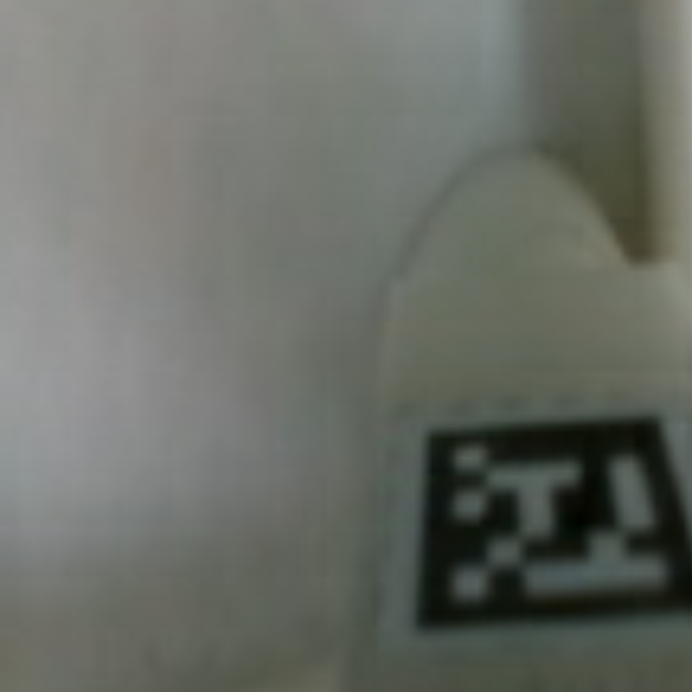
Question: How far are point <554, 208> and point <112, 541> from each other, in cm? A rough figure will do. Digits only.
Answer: 7

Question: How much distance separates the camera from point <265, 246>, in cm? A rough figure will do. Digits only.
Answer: 14

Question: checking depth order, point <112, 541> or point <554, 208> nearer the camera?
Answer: point <554, 208>

